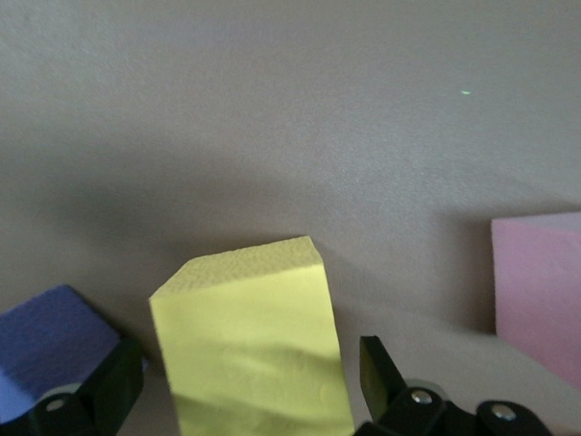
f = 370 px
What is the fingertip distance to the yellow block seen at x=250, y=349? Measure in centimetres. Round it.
5 cm.
